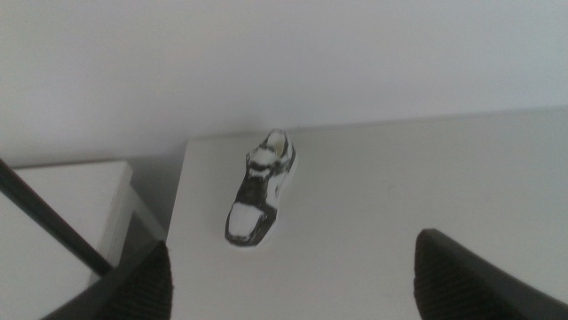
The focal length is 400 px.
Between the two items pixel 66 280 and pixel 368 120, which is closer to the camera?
pixel 66 280

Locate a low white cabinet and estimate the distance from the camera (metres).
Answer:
[89,203], 0.583 metres

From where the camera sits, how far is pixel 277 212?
503 mm

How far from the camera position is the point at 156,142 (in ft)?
2.091

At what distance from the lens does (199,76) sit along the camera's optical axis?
0.538 meters

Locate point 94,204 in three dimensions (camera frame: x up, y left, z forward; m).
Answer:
(-0.064, 0.272, 0.580)

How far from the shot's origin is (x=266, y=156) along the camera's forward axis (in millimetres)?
496

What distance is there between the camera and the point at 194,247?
0.509 meters

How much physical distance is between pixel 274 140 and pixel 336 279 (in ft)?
0.621

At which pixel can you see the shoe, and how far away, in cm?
[260,200], 47.9 cm

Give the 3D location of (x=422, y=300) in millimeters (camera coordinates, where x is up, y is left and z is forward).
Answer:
(-40, -39, 115)

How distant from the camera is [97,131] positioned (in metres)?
0.618

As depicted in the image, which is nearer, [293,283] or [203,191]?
[293,283]

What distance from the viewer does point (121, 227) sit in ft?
1.916

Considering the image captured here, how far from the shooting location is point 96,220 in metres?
0.560

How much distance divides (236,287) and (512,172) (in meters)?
0.385

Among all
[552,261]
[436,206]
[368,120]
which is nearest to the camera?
[552,261]

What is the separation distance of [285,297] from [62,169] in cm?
42.7

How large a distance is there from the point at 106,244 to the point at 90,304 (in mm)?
506
